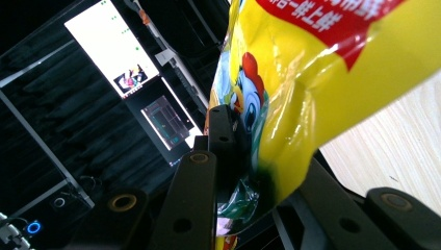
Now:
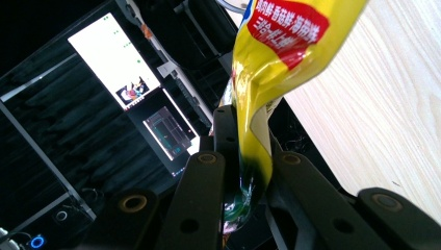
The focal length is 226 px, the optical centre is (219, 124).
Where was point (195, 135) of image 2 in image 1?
[193, 126]
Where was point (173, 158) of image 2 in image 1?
[170, 148]
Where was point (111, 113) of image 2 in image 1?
[110, 101]
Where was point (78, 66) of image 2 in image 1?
[76, 52]
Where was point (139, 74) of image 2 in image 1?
[138, 62]
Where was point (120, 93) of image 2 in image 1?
[117, 81]
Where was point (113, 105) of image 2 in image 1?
[112, 93]
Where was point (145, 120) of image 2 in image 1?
[143, 109]
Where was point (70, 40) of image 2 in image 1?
[66, 24]
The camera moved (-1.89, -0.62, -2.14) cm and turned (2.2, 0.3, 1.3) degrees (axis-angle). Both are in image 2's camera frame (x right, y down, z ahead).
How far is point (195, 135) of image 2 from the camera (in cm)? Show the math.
In image 1: (193, 126)
Lens distortion: small
Corrected for the turn = (193, 126) rotated by (-2.2, -0.3, -1.3) degrees = (192, 135)
Parallax in x = 192 − 195 = -3 px, too small to triangulate
Estimated depth ≈ 187.1 cm
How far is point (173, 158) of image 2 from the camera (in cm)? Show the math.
In image 1: (170, 148)
Lens distortion: small
Corrected for the turn = (170, 148) rotated by (-2.2, -0.3, -1.3) degrees = (169, 158)
Parallax in x = 169 − 173 = -4 px, too small to triangulate
Estimated depth ≈ 186.0 cm
